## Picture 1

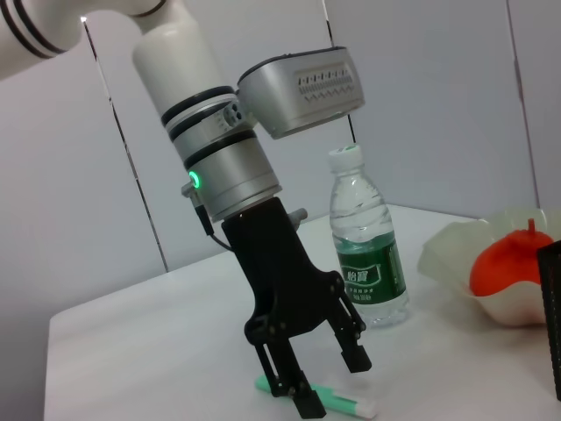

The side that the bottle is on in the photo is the right.
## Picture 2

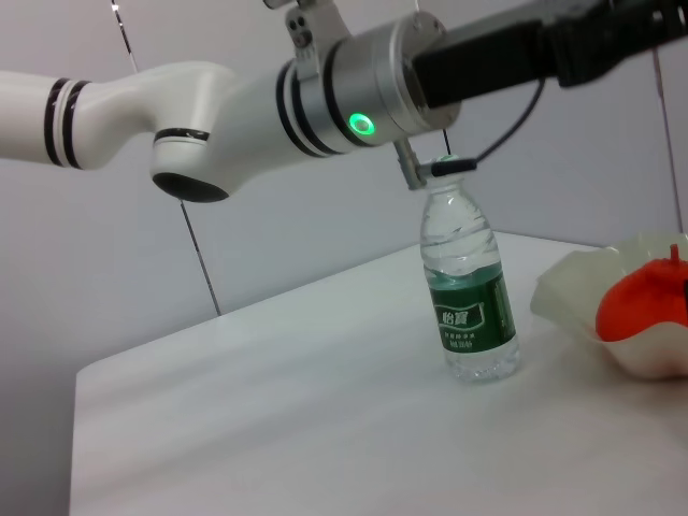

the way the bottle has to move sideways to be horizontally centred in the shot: left.
